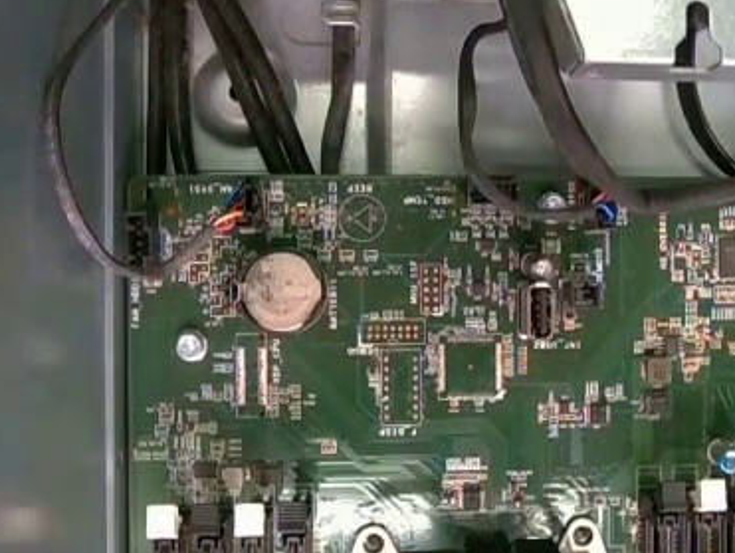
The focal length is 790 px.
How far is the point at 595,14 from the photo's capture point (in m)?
0.124

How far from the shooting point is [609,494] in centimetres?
20.6

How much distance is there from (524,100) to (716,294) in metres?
0.076

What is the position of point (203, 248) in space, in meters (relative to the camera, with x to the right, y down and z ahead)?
(-0.042, -0.007, 0.209)

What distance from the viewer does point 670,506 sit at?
0.187m

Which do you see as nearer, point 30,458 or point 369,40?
point 30,458

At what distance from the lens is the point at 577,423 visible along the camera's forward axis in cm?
20.6

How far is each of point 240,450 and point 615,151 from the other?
131mm

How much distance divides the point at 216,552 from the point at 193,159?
0.104 m

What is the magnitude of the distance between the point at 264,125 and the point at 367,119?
0.028 meters

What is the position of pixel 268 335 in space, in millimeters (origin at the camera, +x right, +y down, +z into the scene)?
(-25, 15, 209)

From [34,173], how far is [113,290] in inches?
1.80

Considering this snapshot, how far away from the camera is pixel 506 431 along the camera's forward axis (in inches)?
8.14

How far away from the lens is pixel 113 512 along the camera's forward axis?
0.205 meters

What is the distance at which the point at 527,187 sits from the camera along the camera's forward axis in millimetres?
205

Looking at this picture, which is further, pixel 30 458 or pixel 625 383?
pixel 625 383

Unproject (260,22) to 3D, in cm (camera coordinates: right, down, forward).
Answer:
(-3.0, -7.2, 22.6)

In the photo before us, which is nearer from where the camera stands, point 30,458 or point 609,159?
point 30,458

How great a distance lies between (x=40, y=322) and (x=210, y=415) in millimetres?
55

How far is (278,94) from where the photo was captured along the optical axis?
0.217 meters

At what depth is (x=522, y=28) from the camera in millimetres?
134
